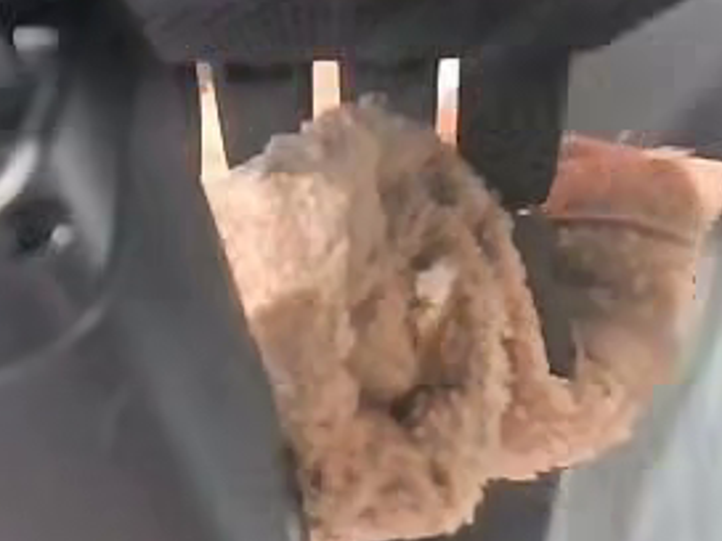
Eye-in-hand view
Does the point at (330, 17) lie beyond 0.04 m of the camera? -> Yes.
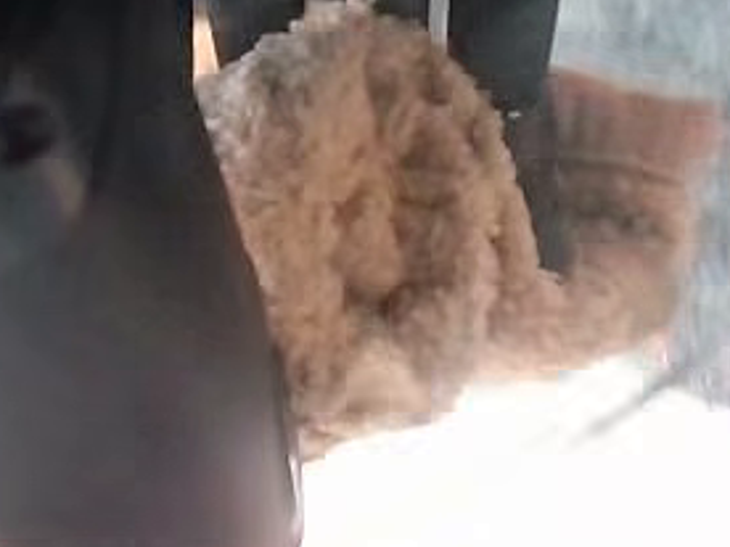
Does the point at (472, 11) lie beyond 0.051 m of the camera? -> Yes.
